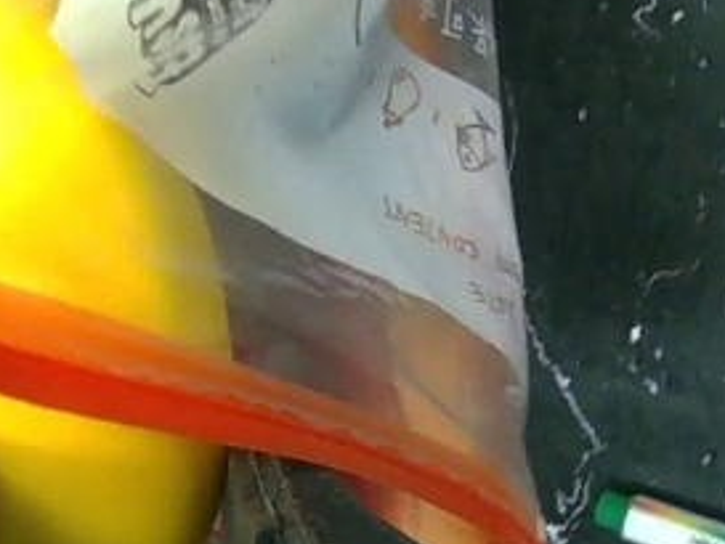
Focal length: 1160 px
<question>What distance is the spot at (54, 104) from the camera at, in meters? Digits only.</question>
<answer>0.116</answer>
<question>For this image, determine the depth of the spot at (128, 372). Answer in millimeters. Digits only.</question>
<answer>111</answer>
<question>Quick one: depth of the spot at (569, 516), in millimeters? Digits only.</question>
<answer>304</answer>
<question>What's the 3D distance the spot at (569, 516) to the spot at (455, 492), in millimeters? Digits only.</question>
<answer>172</answer>
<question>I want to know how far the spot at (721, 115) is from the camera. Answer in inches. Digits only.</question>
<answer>10.3</answer>
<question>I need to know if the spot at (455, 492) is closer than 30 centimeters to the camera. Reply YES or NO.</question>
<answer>YES.</answer>
